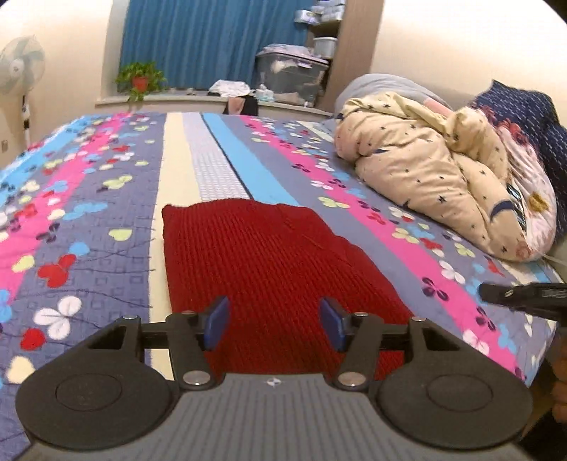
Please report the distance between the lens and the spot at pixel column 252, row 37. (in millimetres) ~2010 mm.
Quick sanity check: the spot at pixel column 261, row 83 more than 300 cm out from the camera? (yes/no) No.
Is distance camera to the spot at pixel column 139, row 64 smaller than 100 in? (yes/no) Yes.
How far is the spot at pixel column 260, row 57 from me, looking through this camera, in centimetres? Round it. ~209 cm.
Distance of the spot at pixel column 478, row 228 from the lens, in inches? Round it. ~23 in.
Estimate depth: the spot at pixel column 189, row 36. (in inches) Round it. ~72 in.
